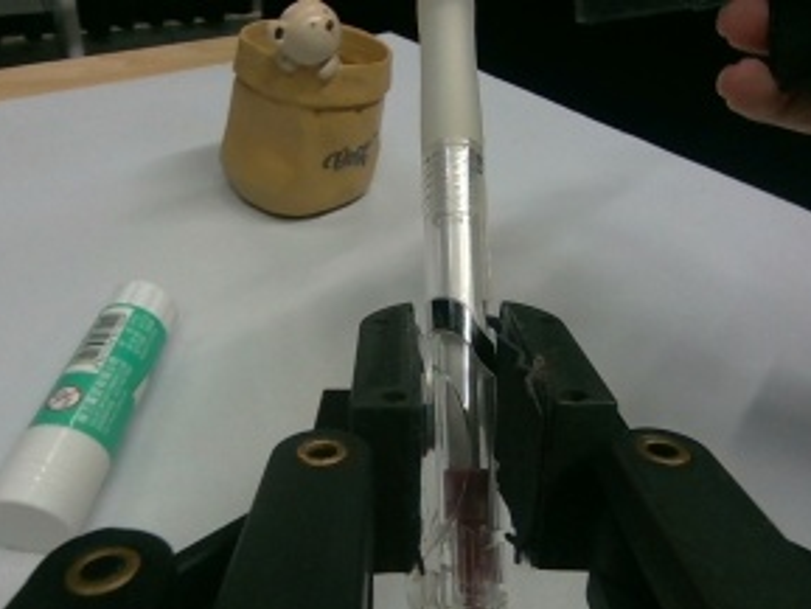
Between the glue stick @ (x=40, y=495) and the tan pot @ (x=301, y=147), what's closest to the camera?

the glue stick

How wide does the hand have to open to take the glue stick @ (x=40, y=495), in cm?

approx. 2.4 cm

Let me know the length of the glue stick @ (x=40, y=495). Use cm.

approx. 9.4 cm

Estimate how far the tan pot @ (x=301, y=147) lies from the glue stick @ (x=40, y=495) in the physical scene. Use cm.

approx. 19.1 cm

